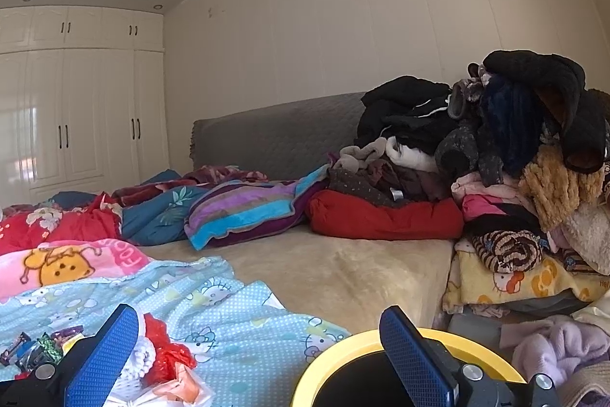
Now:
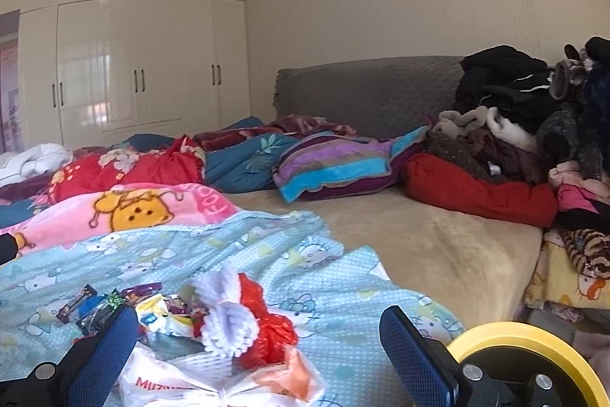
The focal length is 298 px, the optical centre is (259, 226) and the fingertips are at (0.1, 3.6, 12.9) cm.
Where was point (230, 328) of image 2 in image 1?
[134, 354]
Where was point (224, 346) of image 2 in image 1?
[130, 368]
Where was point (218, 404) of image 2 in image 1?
out of view
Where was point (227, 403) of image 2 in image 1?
out of view
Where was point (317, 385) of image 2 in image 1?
[205, 393]
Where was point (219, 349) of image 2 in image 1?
[126, 371]
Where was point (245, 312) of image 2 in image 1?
[144, 341]
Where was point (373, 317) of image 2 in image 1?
[265, 340]
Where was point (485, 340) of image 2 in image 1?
[358, 349]
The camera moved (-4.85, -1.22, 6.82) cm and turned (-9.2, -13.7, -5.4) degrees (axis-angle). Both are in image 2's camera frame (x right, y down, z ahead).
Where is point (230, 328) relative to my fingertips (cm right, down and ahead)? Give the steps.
Same point in image 1: (134, 354)
Lens distortion: too large to triangulate
Depth ~ 25.9 cm
Right of the camera ~ -2.7 cm
Down from the camera ~ 9.3 cm
Offset = (right, down, depth) - fingertips = (-2.7, 9.3, 25.9) - (0.1, 3.6, 12.9) = (-2.8, 5.7, 13.0) cm
Between the fingers? no
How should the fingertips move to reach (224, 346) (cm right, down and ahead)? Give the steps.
Same point in image 1: (130, 368)
Lens distortion: too large to triangulate
Depth ~ 24.8 cm
Right of the camera ~ -3.1 cm
Down from the camera ~ 10.7 cm
Offset = (right, down, depth) - fingertips = (-3.1, 10.7, 24.8) - (0.1, 3.6, 12.9) = (-3.2, 7.1, 11.9) cm
Between the fingers? no
